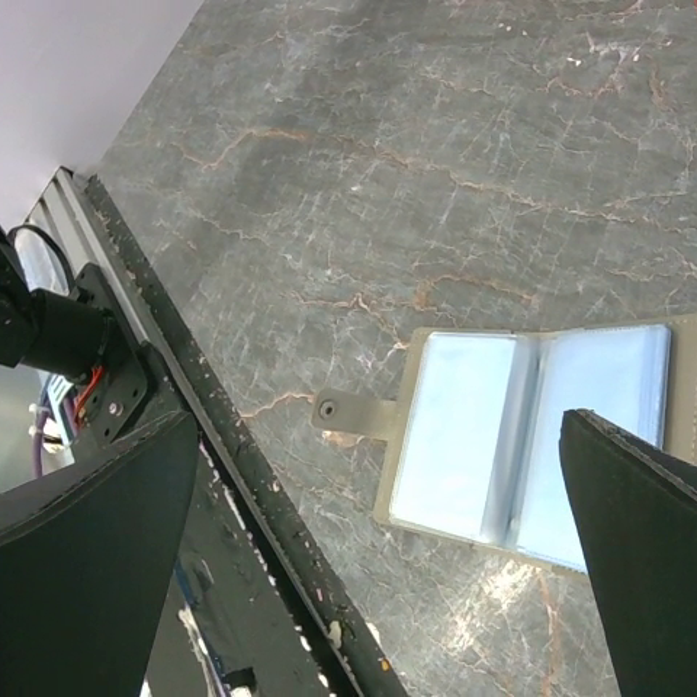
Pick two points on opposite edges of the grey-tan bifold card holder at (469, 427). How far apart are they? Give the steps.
Real span ~ 10.2 cm
Opposite edges: (510, 331), (523, 560)
Apparent span = sqrt((523 - 510)**2 + (560 - 331)**2) = 229 px
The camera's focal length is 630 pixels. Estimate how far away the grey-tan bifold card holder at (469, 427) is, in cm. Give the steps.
Depth = focal length * real span / apparent span = 630 * 10.2 / 229 = 28.1 cm
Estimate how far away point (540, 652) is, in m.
0.255
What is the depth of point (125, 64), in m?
0.697
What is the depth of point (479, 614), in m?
0.275
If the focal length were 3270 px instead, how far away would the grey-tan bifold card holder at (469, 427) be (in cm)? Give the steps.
Depth = focal length * real span / apparent span = 3270 * 10.2 / 229 = 145.7 cm
